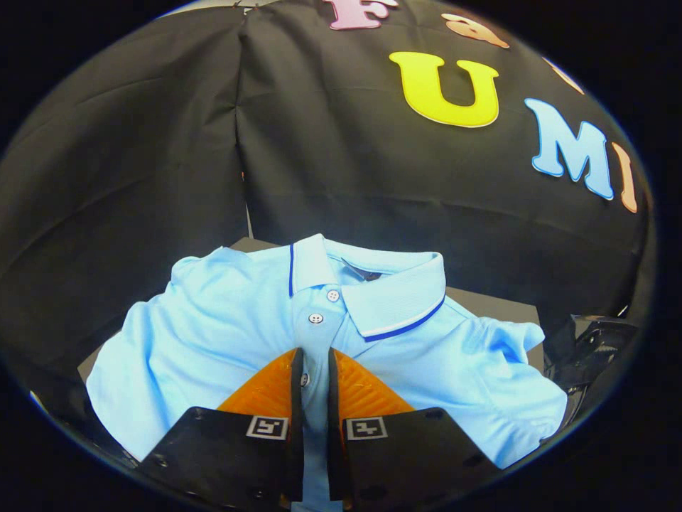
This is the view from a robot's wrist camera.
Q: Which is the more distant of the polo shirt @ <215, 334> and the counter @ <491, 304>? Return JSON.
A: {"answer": "counter"}
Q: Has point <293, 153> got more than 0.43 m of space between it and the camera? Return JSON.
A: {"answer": true}
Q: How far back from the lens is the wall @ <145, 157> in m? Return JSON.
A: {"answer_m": 0.378}
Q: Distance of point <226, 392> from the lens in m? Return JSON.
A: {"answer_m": 0.107}
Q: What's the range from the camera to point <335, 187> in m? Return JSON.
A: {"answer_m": 0.665}
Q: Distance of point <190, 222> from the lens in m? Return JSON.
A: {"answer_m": 0.565}
